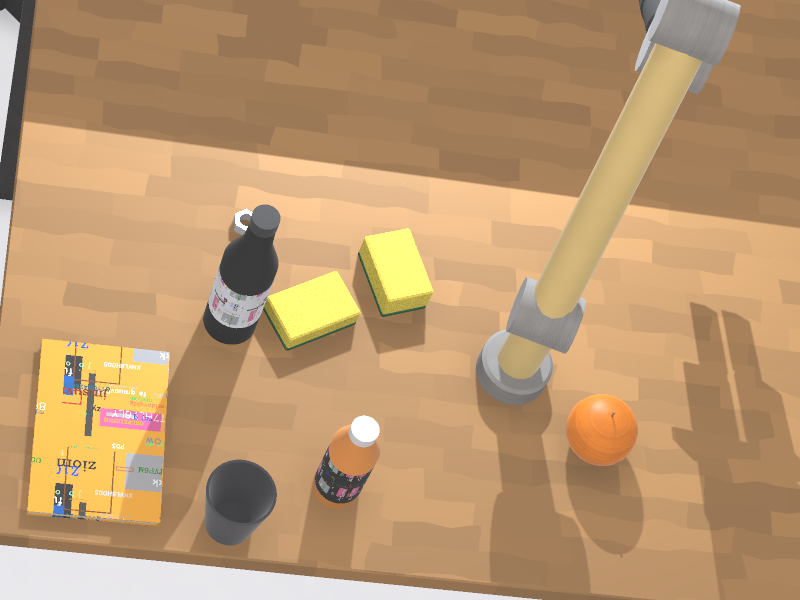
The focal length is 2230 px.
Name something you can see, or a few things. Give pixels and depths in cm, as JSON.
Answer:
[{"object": "book", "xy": [99, 433], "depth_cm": 237.2}, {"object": "bottle", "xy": [347, 463], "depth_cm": 231.2}]

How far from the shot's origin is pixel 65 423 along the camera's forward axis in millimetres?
2369

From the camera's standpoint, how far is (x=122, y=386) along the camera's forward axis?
240.4cm

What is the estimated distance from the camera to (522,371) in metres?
2.478

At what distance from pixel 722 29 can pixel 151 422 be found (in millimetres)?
749

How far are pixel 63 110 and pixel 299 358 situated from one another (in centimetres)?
40.4

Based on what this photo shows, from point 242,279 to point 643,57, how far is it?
47.8cm

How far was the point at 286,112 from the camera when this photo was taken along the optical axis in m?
2.634

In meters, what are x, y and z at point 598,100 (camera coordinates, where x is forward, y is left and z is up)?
(2.749, -0.245, 0.246)

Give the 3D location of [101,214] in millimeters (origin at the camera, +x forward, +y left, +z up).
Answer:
(2511, 337, 96)

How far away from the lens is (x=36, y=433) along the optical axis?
2355mm

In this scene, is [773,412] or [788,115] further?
[788,115]

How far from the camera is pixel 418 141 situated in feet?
8.720

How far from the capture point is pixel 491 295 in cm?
257.9

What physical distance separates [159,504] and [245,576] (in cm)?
92.7

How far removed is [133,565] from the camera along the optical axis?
322.5 cm

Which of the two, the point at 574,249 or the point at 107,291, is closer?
the point at 574,249

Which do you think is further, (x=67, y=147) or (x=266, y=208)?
(x=67, y=147)
